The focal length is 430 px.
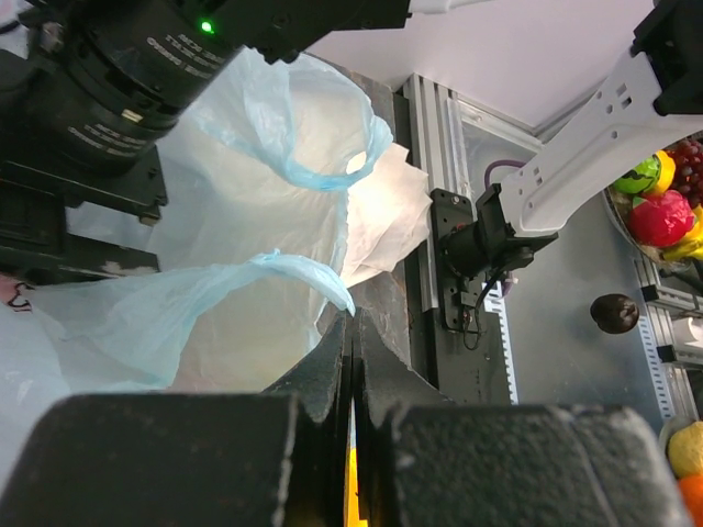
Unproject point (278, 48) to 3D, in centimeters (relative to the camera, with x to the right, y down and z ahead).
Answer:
(-3.1, -8.4, 16.6)

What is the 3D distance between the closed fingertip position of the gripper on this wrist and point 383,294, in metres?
0.36

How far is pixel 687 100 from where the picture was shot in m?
0.25

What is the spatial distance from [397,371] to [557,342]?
2.033ft

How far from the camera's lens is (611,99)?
0.30m

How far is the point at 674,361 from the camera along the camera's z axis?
0.76 meters

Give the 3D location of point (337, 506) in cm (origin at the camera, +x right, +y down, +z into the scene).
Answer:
(-0.3, 3.8, 6.8)

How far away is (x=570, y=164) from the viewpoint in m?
0.35

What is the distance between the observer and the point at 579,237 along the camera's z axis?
0.76 meters

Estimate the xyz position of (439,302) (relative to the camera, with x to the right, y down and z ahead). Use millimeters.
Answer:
(102, 47, 536)

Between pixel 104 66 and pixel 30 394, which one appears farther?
pixel 30 394

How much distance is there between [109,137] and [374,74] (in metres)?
0.55

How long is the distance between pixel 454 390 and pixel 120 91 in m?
0.45

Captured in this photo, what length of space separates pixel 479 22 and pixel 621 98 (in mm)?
380

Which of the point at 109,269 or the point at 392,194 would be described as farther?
the point at 392,194

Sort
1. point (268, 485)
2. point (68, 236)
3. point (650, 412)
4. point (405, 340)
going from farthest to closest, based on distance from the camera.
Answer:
1. point (650, 412)
2. point (405, 340)
3. point (68, 236)
4. point (268, 485)

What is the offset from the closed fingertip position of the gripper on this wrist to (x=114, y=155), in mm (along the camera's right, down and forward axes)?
(-114, -71, 53)

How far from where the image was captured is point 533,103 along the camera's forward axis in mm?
757

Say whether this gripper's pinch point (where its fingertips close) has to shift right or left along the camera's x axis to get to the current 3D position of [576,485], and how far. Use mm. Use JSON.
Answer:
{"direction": "right", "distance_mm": 17}

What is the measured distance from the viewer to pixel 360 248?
0.48 metres

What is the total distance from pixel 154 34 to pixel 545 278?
0.64m

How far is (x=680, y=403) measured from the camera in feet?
2.44

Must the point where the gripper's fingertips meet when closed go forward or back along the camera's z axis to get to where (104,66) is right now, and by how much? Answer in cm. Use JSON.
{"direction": "forward", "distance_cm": 2.3}

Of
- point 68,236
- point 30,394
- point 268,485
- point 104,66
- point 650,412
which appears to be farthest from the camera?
point 650,412

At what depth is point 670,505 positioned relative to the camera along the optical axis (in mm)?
28

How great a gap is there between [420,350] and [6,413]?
38.5 centimetres

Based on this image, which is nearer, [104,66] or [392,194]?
[104,66]
